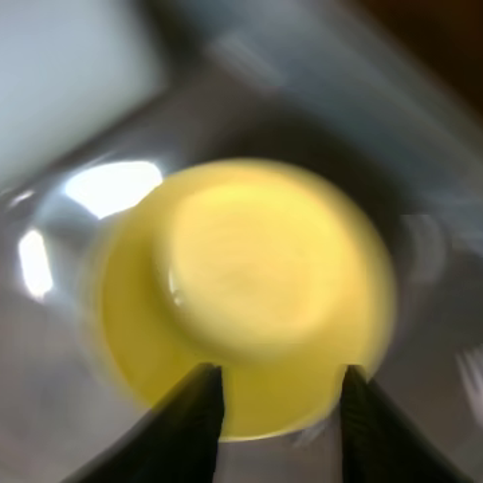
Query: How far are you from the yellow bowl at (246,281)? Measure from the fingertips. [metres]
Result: About 0.120 m straight-line.
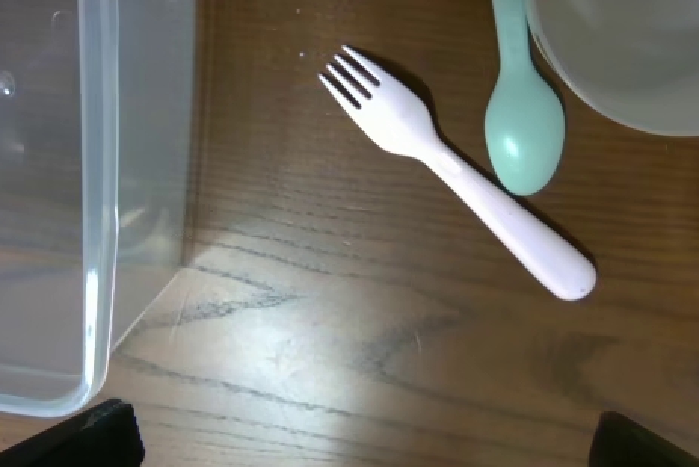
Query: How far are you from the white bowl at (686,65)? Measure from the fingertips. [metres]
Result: About 0.209 m straight-line.
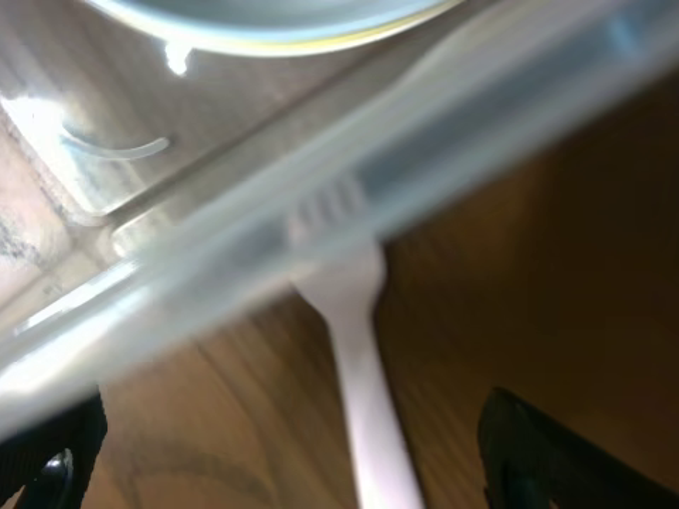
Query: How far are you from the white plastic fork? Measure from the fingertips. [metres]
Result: About 0.058 m straight-line.
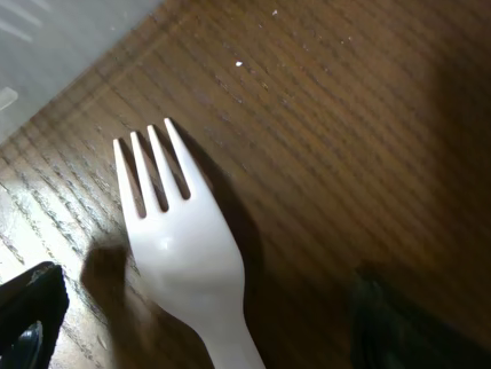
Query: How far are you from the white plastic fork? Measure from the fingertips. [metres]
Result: About 0.011 m straight-line.
